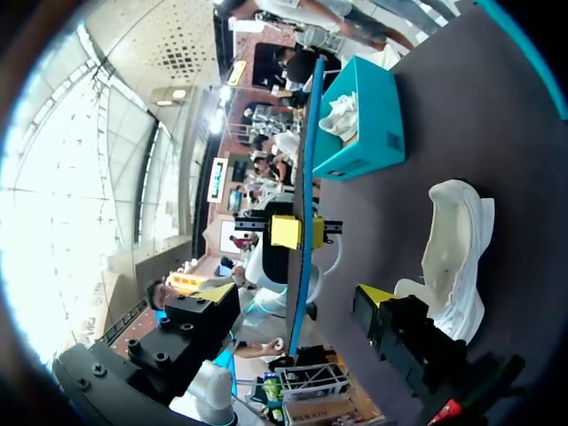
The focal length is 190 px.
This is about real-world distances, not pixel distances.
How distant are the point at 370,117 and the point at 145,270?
6429mm

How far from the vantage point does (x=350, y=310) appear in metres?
0.539

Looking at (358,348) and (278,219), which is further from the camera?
(358,348)

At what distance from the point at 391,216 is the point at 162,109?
6905 millimetres

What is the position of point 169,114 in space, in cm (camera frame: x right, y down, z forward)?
(-420.5, -340.2, 437.1)

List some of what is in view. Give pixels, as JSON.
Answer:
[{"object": "insole", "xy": [456, 257]}]

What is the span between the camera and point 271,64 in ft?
14.220

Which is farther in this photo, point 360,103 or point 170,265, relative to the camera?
point 170,265

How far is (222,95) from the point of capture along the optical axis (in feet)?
16.363

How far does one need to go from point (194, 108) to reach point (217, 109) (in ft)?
2.758

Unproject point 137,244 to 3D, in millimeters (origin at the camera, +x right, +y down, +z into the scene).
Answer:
(-4956, 811, 4179)

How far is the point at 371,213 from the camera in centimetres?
51.3

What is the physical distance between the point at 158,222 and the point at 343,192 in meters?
6.655

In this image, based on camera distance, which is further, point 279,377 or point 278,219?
point 279,377

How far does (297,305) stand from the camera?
10.8cm

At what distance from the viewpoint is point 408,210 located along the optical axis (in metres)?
0.367

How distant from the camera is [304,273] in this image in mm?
108

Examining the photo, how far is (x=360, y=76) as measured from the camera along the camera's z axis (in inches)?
13.62
